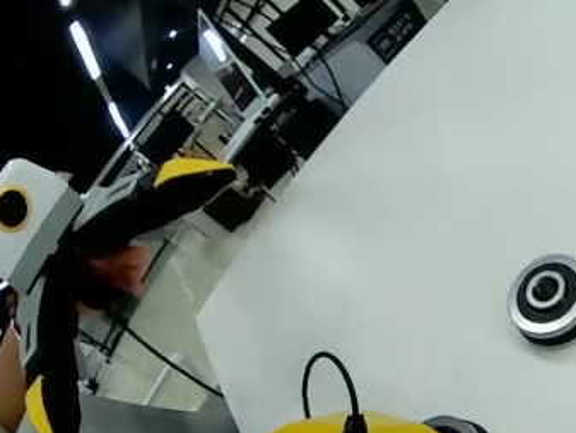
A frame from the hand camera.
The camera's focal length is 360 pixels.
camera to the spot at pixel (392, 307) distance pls Somewhere near 0.232 meters.
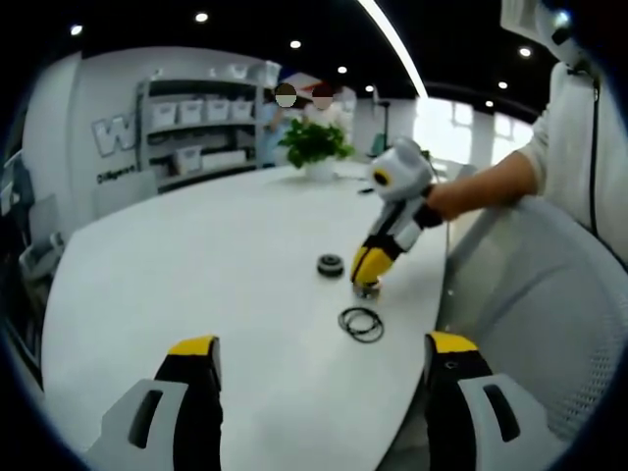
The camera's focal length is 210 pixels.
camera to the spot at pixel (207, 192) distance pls Somewhere near 0.812 meters.
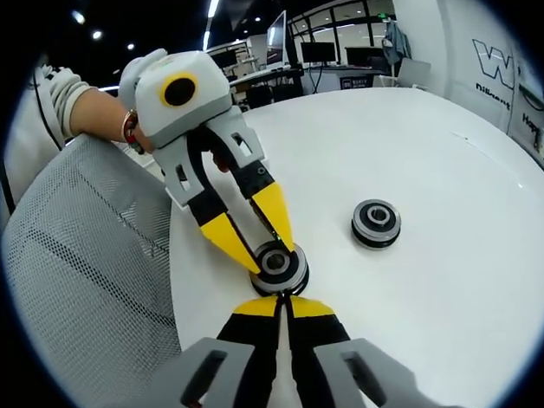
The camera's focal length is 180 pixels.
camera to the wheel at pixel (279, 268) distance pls Somewhere near 0.118 meters.
